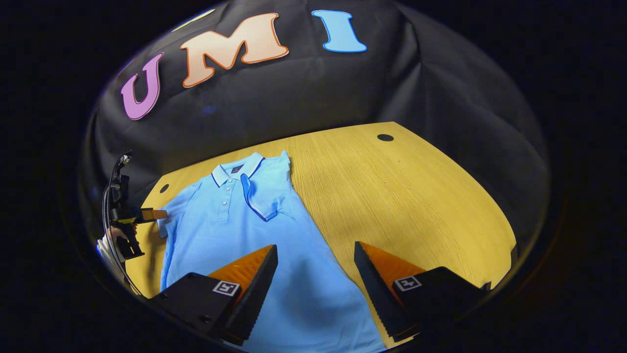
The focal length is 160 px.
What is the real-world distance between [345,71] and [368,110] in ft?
0.679

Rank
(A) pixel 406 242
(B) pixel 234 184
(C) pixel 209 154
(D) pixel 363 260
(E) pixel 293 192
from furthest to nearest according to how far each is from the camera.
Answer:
(C) pixel 209 154
(B) pixel 234 184
(E) pixel 293 192
(A) pixel 406 242
(D) pixel 363 260

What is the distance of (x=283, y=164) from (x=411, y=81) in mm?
775

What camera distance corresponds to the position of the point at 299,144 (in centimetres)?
48.5

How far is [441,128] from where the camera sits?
25.97 inches

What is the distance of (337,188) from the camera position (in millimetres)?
314

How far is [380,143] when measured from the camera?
441 mm

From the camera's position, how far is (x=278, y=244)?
0.751 feet

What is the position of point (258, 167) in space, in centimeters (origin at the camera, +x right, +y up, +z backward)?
(-14.6, 3.9, -39.8)

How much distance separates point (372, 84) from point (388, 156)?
0.372 metres

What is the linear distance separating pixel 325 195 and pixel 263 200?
0.393 feet

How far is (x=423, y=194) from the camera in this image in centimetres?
26.8

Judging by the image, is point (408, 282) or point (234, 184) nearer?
point (408, 282)

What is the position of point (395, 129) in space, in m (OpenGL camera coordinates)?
(0.322, 0.231, -0.527)

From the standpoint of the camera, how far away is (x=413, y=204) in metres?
0.254

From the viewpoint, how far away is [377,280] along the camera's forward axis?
3.05 inches

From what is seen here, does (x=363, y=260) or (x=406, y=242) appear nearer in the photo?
(x=363, y=260)

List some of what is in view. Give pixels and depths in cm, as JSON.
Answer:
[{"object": "shirt", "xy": [287, 245], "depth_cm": 22.7}]
